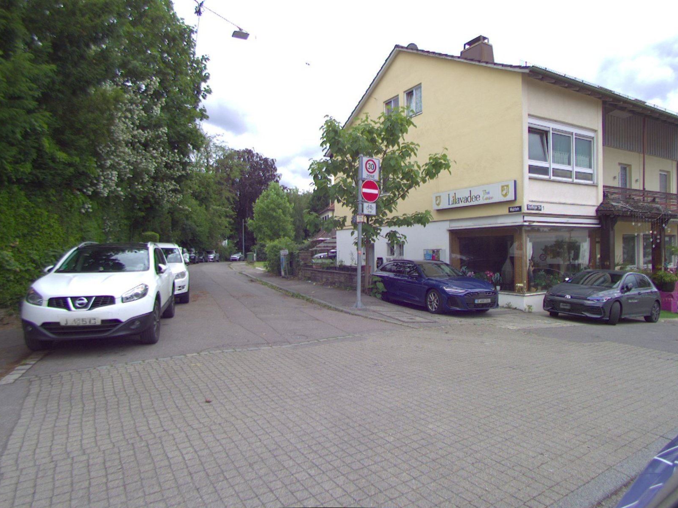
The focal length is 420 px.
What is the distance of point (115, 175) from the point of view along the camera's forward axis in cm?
1262

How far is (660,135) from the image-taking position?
67.0 ft

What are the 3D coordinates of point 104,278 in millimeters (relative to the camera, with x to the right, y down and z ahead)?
(-3516, 358, 6218)

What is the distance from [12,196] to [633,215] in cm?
1871

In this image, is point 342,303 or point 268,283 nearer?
point 342,303

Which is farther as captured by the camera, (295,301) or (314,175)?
(314,175)

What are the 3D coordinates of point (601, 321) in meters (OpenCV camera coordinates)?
(7.05, 1.75, 11.48)

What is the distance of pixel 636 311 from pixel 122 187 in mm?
15227

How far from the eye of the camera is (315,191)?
563 inches

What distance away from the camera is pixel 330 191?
1188 centimetres

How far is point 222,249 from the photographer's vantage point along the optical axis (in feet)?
224

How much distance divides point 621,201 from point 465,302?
28.2 feet

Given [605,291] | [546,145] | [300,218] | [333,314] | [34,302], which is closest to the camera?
[34,302]

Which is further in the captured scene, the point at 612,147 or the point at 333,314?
the point at 612,147

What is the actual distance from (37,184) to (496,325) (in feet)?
34.0

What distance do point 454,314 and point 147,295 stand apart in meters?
7.92

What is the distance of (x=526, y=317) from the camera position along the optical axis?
11591 mm

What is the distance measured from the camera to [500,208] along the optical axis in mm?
13684

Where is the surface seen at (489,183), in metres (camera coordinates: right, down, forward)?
(4.91, -2.20, 13.81)

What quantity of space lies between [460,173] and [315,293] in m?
6.61

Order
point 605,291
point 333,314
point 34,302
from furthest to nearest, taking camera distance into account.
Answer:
point 605,291, point 333,314, point 34,302

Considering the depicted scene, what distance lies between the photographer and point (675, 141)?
21.2 meters

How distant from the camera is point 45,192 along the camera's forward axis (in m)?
8.83
